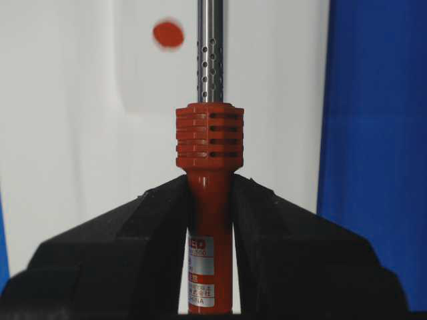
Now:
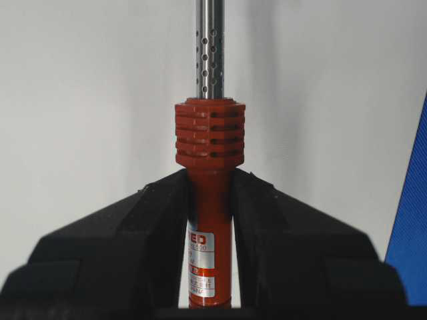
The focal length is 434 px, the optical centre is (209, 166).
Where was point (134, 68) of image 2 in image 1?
[133, 151]
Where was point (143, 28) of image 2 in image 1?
[139, 126]
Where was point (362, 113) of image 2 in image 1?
[290, 181]
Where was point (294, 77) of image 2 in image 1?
hidden
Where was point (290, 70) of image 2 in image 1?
hidden
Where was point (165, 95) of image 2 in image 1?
[153, 169]
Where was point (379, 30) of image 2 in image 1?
[294, 126]
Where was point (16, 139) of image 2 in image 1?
[51, 199]
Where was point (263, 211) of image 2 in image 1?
on the gripper
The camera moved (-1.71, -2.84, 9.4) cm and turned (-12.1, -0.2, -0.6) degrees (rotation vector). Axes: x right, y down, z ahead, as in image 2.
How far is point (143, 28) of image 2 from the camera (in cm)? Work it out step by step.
Match in image 1: (139, 126)
Lens distortion: small
Without the rotation = (139, 126) rotated by (12.1, 0.2, 0.6) degrees = (138, 30)
Shift in x = 138 − 143 = -5 px, too small to triangulate
Estimated depth ≈ 18.9 cm
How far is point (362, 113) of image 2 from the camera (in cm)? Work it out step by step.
Match in image 1: (290, 181)
Lens distortion: small
Without the rotation = (290, 181) rotated by (12.1, 0.2, 0.6) degrees = (293, 89)
Shift in x = 293 − 362 = -69 px
Pixels from centre = 293 − 209 = 84 px
Depth = (focal length × move right − pixels from centre × move ahead) / shift = (434 × (-1.71) − 84 × 9.4) / (-69) = (-742.14 − 789.6) / (-69) = -1531.74 / (-69) = 22.2 cm
